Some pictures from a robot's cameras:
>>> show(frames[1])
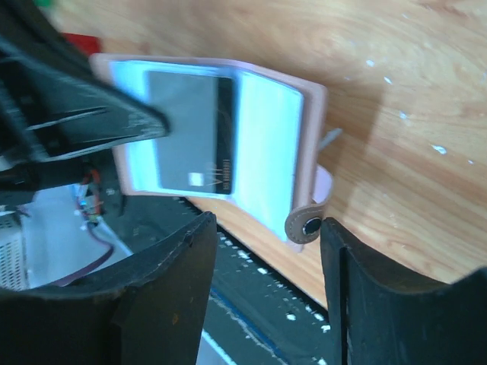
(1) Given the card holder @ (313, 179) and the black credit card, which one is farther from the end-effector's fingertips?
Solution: black credit card
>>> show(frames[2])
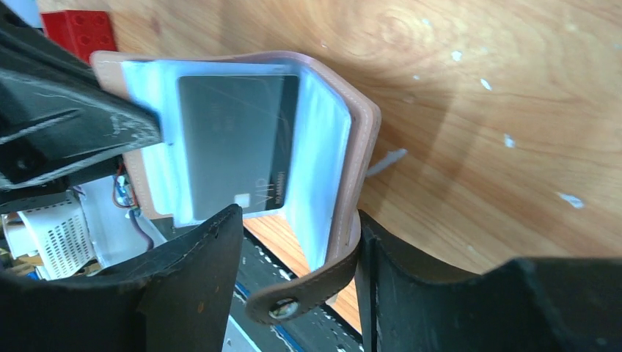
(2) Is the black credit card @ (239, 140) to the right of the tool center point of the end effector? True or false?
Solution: False.
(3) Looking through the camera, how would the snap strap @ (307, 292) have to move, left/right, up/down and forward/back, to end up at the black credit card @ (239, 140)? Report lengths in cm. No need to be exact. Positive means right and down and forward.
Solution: (-3, -5, 5)
